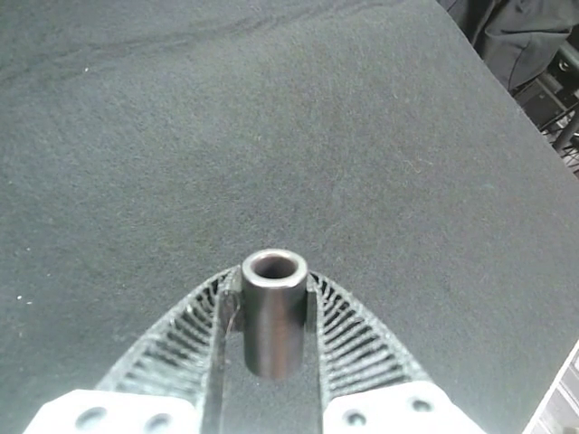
what is distance between the point at (139,413) and the dark sleeve at pixel (273,326)
a. 0.01 m b. 0.10 m c. 0.03 m d. 0.05 m

d

Estimate the real-world distance between the point at (19,77) and the point at (251,208).
a. 0.07 m b. 0.15 m

b

Nearer to camera: the point at (299,165), or the dark sleeve at pixel (273,326)?
a. the dark sleeve at pixel (273,326) b. the point at (299,165)

a

Along the optical axis, what's the offset from the point at (139,413) to the point at (403,250)?
a. 0.20 m b. 0.31 m

a

For the point at (98,146) and the point at (276,41), which is farther from the camera?
a. the point at (98,146) b. the point at (276,41)

b

What depth does the camera see the point at (19,77) at?
a. 0.23 m b. 0.47 m c. 1.99 m d. 0.96 m

a

How far back from the lens is the point at (251,208)?
a. 1.10 m b. 0.52 m c. 0.25 m d. 0.12 m

c

